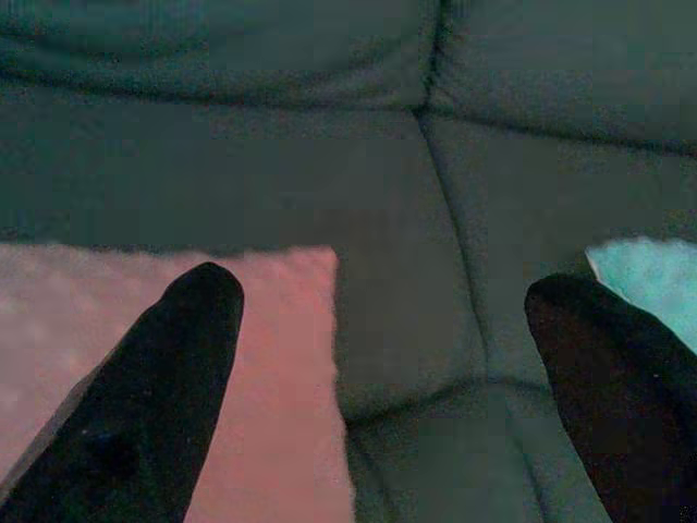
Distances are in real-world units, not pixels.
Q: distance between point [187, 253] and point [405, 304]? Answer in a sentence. From point [187, 253] to point [405, 304] it is 15.1 cm.
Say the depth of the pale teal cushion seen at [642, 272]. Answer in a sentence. The pale teal cushion seen at [642, 272] is at a depth of 33.8 cm.
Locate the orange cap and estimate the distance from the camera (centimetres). No orange cap in view, so I can't say.
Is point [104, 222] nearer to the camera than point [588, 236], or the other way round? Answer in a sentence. The nearer to the camera, of point [588, 236] and point [104, 222], is point [104, 222].
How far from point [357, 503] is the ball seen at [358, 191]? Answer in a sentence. I can't spot any ball.
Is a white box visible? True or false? false
